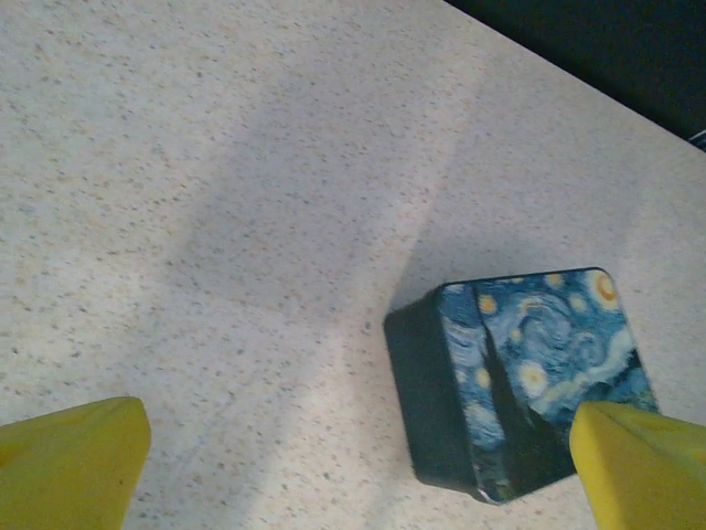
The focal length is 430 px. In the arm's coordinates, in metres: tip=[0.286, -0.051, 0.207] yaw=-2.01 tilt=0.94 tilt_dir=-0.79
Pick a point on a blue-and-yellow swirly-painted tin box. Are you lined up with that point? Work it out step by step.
Blue-and-yellow swirly-painted tin box: pixel (530, 375)
Where the gripper would land if lowered straight down: (220, 431)
Gap right in the image ≈ 0.175 m
Gap up in the image ≈ 0.035 m
Image right, in the arm's axes = (cos(yaw), sin(yaw)) = (cos(-2.01), sin(-2.01)) = (-0.425, -0.905)
Image up, in the arm's axes = (-sin(yaw), cos(yaw)) = (0.905, -0.425)
Move = gap right × image right + gap up × image up = 0.175 × (-0.425, -0.905) + 0.035 × (0.905, -0.425) = (-0.043, -0.173) m
New position = tip + move = (0.286, -0.051) + (-0.043, -0.173) = (0.243, -0.224) m
Length of the move = √((-0.043)² + (-0.173)²) = 0.178 m
Lined up (within 0.02 m)? 0.178 ≥ 0.02, so no
